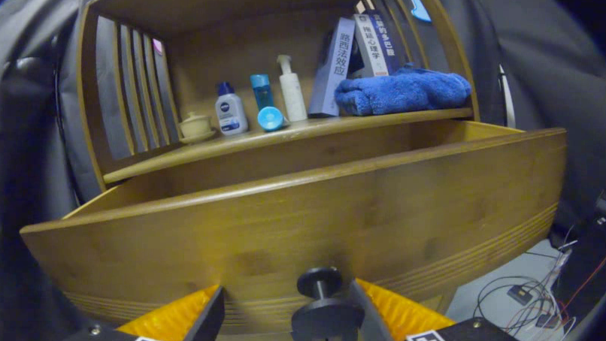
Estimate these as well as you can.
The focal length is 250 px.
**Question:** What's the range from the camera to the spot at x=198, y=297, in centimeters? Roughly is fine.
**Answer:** The spot at x=198, y=297 sits about 11 cm away.

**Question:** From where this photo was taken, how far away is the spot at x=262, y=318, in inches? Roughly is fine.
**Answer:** Its depth is about 6 in.

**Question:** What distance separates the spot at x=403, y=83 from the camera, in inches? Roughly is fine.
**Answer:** 11 in, roughly.

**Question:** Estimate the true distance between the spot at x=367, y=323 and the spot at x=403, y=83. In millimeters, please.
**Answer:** 293 mm

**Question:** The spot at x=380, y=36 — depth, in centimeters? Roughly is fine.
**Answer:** That's 42 cm.

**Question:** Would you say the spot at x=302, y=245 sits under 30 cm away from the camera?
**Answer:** Yep

